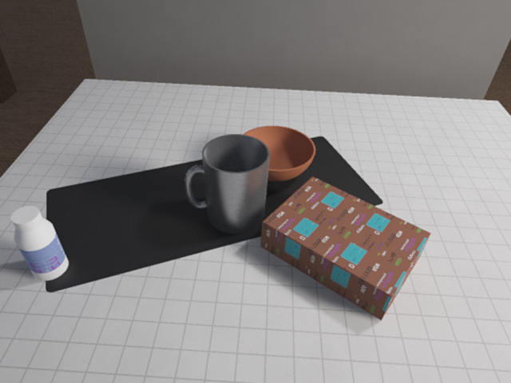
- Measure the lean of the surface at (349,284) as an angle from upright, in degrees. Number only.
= 0
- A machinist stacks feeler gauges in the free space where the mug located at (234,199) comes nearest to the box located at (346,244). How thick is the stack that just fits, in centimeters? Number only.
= 2.7
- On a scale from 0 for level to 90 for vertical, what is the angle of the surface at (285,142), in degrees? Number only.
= 57
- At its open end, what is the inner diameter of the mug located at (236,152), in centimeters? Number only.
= 8.7
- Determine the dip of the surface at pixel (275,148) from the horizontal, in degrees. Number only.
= 44
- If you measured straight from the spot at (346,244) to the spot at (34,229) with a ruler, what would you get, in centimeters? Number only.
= 37.8
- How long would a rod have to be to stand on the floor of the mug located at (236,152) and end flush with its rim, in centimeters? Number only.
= 11.2
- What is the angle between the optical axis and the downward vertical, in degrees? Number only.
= 49
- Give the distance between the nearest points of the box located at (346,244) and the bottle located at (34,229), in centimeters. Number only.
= 26.0
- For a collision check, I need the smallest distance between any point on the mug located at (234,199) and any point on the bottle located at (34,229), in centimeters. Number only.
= 17.1
